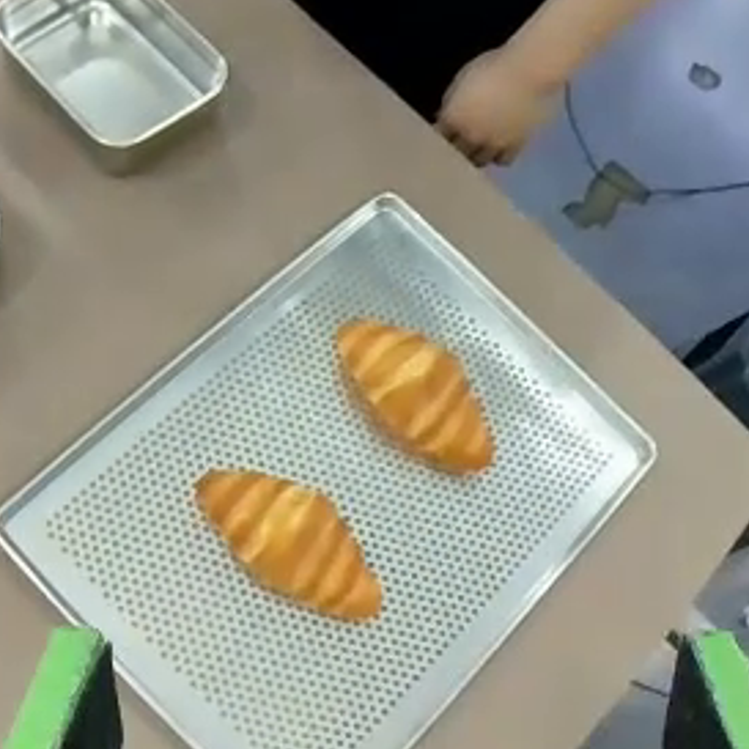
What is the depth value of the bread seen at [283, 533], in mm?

636mm

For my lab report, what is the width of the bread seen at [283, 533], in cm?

6.9cm

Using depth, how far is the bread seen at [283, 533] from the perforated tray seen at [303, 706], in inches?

4.8in

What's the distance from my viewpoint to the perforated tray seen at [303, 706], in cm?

64.1cm

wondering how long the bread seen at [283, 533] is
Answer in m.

0.123m

